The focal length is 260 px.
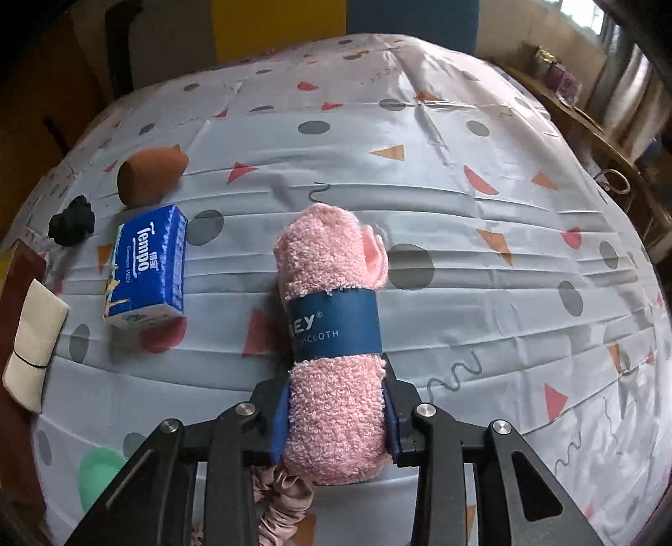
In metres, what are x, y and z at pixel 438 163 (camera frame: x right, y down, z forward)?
(0.088, -0.109, 0.185)

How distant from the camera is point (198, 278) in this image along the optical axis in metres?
0.141

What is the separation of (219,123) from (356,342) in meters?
0.285

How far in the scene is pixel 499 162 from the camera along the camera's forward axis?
18.8 centimetres

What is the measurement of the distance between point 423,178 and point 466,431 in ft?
0.569

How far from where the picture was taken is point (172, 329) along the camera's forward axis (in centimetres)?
12.8

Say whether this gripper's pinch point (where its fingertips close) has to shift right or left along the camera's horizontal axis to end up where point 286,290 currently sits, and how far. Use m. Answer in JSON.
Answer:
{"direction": "left", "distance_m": 0.021}

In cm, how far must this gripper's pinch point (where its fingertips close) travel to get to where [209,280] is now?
8.8

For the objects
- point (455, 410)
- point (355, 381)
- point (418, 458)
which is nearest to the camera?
point (418, 458)

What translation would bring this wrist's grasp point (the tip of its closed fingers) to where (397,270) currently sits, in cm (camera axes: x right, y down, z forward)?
(3.5, -5.0, 1.4)

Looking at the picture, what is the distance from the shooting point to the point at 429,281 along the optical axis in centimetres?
14.1

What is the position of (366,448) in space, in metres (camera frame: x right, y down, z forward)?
(0.011, 0.051, 0.074)

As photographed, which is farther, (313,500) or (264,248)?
(264,248)

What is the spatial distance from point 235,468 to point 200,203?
179 mm

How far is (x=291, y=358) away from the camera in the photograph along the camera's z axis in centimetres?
12.3

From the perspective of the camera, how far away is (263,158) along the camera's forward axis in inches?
7.40

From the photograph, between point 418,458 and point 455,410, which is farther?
point 455,410

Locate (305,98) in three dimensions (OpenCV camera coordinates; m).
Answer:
(-0.033, -0.230, 0.240)

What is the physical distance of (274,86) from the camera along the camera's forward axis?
271 millimetres

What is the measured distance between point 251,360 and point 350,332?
0.059 metres

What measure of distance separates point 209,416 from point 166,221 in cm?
11.6

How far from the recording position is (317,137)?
200mm

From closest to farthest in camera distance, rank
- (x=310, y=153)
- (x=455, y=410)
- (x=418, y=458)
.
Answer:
(x=418, y=458) < (x=455, y=410) < (x=310, y=153)

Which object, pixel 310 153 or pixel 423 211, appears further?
pixel 310 153

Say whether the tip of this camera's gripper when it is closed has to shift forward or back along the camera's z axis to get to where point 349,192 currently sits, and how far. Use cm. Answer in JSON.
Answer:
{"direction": "forward", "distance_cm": 3.9}

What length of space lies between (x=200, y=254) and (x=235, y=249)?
2.4 cm

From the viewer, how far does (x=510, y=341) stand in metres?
0.125
